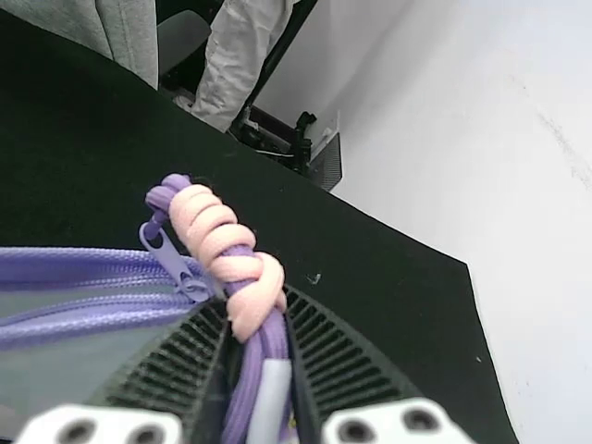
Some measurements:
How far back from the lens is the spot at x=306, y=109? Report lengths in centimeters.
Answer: About 189.8 cm.
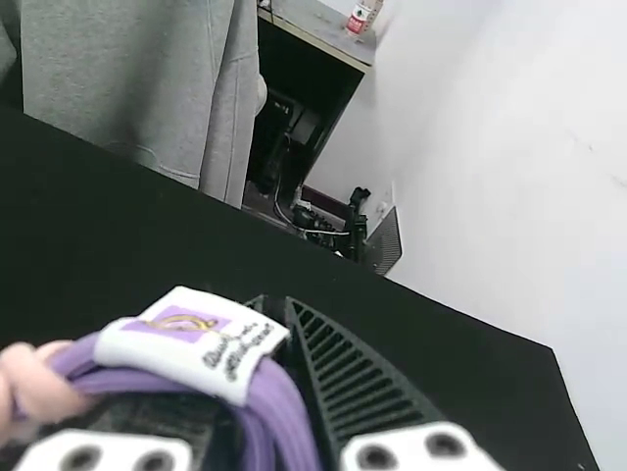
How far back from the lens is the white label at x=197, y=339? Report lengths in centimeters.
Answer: About 8.8 cm.
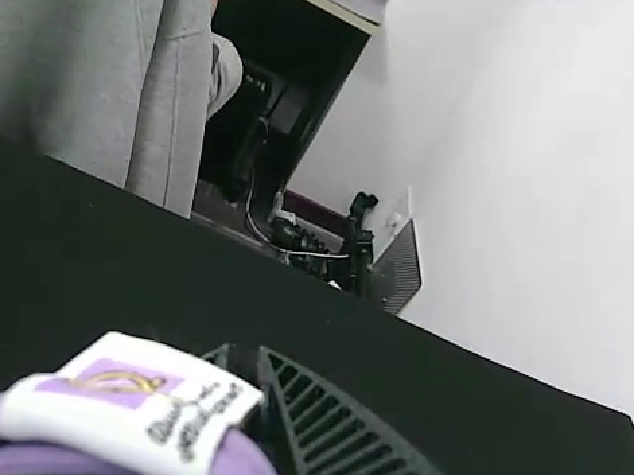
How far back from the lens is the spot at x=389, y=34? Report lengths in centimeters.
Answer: About 175.2 cm.
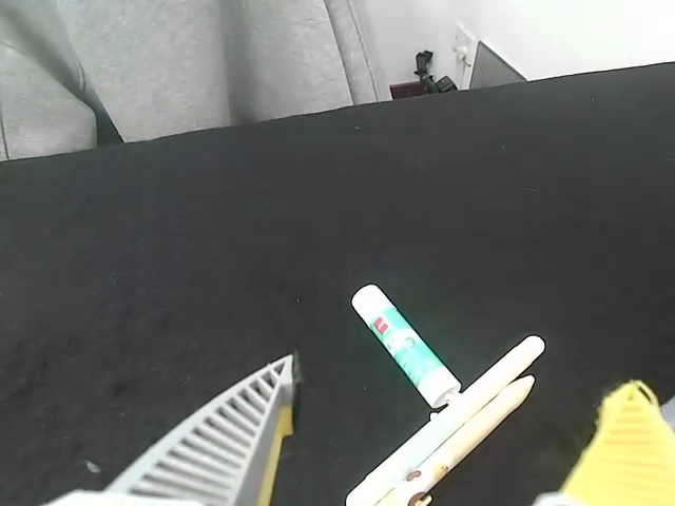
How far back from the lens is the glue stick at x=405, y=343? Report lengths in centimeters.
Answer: About 27.6 cm.
